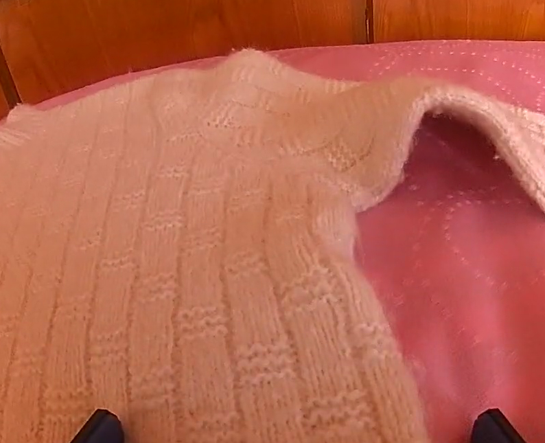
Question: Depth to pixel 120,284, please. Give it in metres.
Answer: 0.151 m.

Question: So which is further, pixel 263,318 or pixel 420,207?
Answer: Pixel 420,207.

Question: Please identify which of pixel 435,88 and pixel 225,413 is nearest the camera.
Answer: Pixel 225,413.

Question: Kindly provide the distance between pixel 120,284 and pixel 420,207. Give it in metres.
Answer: 0.121 m.

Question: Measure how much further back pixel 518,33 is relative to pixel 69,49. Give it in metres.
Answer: 0.069 m.

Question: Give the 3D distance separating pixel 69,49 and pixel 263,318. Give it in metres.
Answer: 0.385 m.

